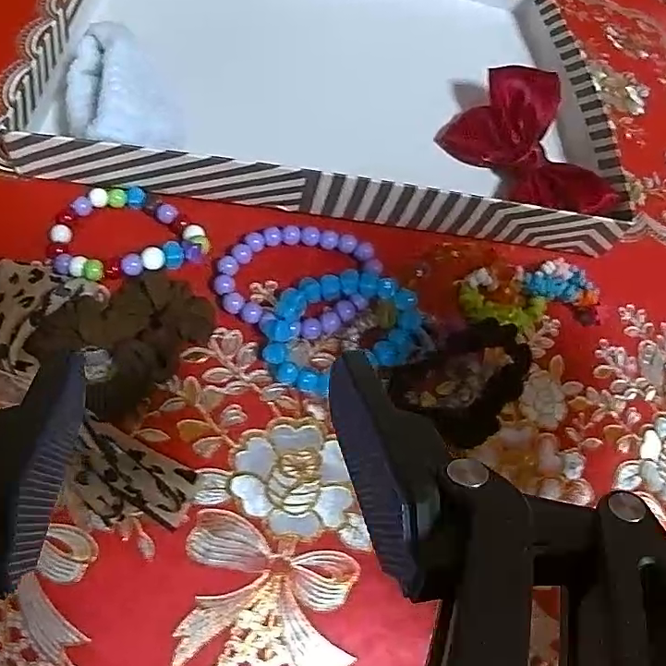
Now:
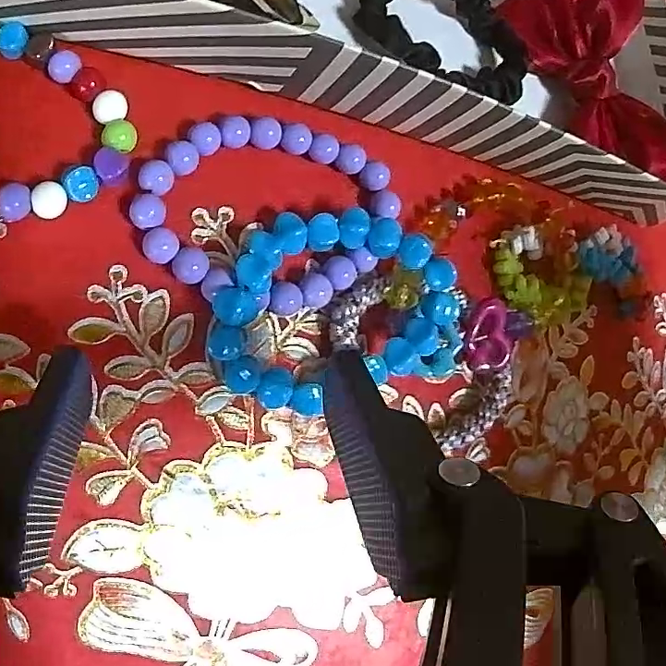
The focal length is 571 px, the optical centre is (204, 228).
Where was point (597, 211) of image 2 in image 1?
[542, 250]
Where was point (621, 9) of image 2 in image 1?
[544, 101]
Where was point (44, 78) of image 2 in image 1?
[155, 220]
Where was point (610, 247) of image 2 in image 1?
[557, 274]
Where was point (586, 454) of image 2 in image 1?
[568, 429]
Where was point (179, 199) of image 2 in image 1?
[242, 277]
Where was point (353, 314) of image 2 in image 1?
[354, 333]
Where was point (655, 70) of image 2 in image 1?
[590, 137]
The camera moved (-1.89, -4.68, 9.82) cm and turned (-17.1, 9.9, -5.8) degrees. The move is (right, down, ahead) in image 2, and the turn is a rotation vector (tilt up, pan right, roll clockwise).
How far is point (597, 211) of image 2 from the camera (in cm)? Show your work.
Match in image 1: (542, 250)
Lens distortion: too large to triangulate
Depth by eye ≈ 19.0 cm
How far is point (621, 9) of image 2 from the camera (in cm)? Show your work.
Match in image 1: (544, 101)
Lens distortion: too large to triangulate
Depth by eye ≈ 17.7 cm
